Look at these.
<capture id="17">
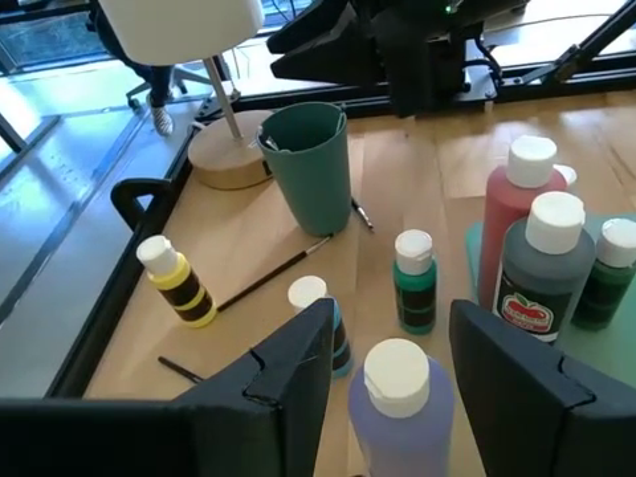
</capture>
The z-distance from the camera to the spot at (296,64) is 32 cm.
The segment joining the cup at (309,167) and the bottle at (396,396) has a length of 26 cm.
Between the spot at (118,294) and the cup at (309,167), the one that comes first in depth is the cup at (309,167).
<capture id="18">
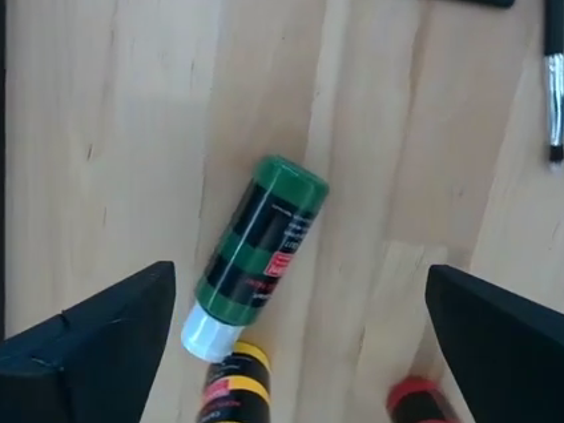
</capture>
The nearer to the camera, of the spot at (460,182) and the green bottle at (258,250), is the green bottle at (258,250).
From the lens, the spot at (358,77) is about 20 cm away.
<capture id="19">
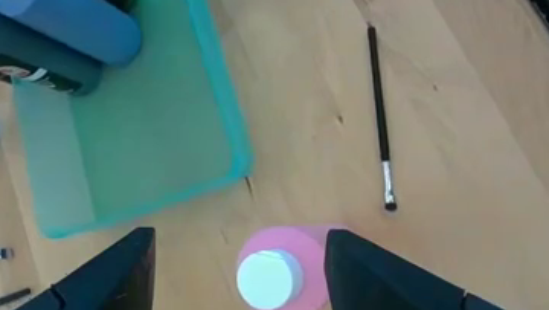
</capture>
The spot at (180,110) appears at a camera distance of 44 cm.
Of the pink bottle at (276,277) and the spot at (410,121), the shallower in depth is the pink bottle at (276,277).
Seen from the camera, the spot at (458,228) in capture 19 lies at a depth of 36 cm.
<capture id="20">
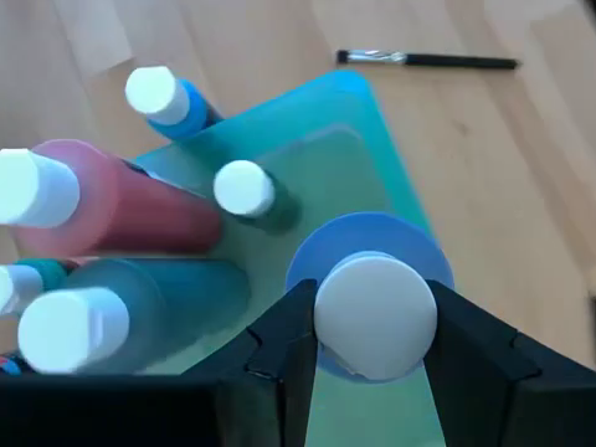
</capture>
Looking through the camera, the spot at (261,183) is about 20 cm away.
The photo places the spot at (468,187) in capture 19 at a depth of 37 cm.
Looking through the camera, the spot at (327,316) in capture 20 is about 9 cm away.
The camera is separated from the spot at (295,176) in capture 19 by 40 cm.
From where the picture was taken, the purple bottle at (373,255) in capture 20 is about 9 cm away.
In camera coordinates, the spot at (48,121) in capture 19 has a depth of 48 cm.
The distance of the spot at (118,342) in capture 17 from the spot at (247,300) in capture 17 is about 13 cm.
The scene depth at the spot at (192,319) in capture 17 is 41 cm.
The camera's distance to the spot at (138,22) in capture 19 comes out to 46 cm.
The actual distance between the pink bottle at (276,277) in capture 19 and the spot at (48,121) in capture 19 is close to 35 cm.
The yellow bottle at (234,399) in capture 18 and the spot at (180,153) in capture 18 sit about 12 cm from each other.
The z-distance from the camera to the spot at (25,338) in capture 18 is 6 cm.
